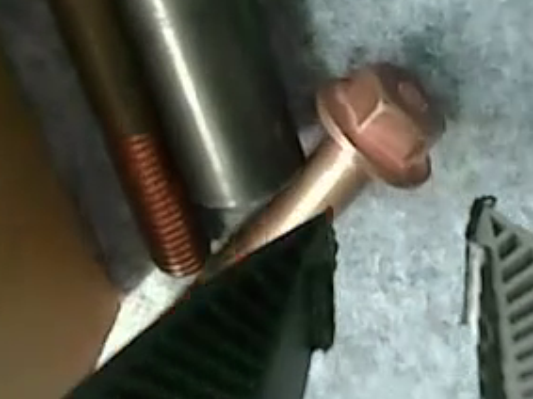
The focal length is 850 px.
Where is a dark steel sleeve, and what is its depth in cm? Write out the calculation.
Position in the image: (187, 8)
Opposite edges: (155, 99), (272, 59)
Span in the image = sqrt((272 - 155)^2 + (99 - 59)^2) = 124 px
Physical span ≈ 1.7 cm
Depth = focal length * physical span / span in the image = 850 * 1.7 / 124 = 11.7 cm
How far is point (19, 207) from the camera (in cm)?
12.2
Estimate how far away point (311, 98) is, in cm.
13.3
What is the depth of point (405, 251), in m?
0.143
